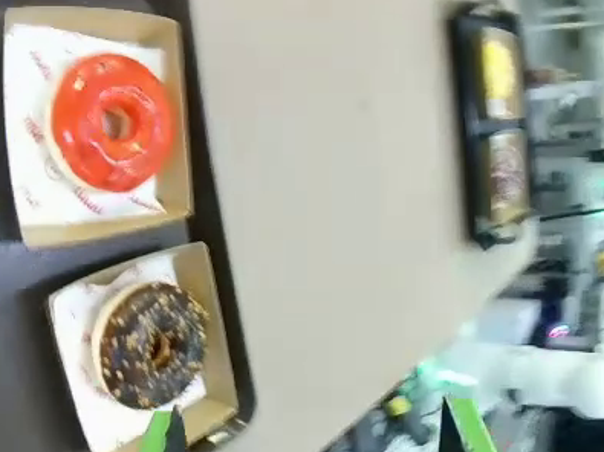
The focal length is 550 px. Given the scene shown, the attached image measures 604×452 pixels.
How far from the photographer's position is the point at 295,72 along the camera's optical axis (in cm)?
52.3

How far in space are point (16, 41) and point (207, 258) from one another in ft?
0.67

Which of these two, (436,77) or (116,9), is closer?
(116,9)

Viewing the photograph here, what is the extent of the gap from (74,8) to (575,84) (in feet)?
8.17

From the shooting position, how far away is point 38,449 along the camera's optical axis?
33.2 cm

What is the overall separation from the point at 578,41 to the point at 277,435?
3.85 metres

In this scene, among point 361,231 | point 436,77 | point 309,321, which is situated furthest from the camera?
point 436,77

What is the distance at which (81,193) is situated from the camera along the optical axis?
13.91 inches

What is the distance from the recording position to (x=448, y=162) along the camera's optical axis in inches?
30.20

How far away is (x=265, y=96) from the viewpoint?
0.49 meters

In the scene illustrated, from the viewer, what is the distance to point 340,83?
57.4 centimetres

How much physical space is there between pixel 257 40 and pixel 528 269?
2316mm

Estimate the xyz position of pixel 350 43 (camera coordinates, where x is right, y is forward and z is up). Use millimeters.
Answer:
(52, 586, 201)

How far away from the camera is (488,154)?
805 mm

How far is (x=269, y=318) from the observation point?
50.9cm

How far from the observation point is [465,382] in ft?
3.37

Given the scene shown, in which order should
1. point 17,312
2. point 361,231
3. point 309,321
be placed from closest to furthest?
point 17,312
point 309,321
point 361,231

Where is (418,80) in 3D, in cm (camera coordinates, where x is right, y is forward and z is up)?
(15.1, 69.8, 19.2)

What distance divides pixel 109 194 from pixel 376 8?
0.41 metres

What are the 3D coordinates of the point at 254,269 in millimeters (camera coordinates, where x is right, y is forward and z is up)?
(-43, 494, -39)

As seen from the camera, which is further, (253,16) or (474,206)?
(474,206)

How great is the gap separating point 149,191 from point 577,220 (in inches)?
90.06
